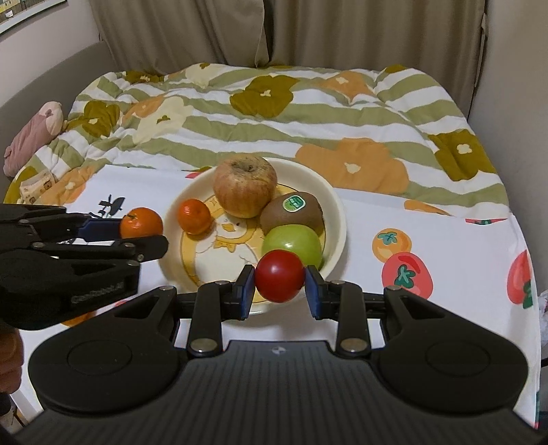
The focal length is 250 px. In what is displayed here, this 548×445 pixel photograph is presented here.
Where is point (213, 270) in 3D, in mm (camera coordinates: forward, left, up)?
(252, 66, -61)

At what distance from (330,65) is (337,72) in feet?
0.366

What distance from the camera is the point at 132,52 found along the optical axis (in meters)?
1.187

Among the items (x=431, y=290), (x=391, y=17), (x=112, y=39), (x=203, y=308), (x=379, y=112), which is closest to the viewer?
(x=203, y=308)

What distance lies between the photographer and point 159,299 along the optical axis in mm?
81

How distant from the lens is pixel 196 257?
26.5 cm

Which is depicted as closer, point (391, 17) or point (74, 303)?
point (74, 303)

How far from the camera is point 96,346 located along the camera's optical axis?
0.046 metres

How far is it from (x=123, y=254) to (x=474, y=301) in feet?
1.040

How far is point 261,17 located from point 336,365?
3.787 feet

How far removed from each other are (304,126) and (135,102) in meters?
0.863

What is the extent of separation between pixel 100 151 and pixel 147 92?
460 millimetres

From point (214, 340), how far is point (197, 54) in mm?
1460

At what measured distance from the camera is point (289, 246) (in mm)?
211

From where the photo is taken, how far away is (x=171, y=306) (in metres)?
0.082

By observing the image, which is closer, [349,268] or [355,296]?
[355,296]

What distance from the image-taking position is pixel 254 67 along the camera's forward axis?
3.541 ft

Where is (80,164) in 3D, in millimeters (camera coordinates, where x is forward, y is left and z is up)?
(783, 782, 183)

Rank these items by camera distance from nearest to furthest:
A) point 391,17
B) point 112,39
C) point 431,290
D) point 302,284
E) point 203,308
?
1. point 203,308
2. point 302,284
3. point 431,290
4. point 391,17
5. point 112,39

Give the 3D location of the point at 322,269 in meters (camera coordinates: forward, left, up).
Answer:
(0.214, -0.039, -0.051)

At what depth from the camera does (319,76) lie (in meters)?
0.983

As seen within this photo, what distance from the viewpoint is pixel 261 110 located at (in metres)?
0.812

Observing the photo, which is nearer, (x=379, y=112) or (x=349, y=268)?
(x=349, y=268)
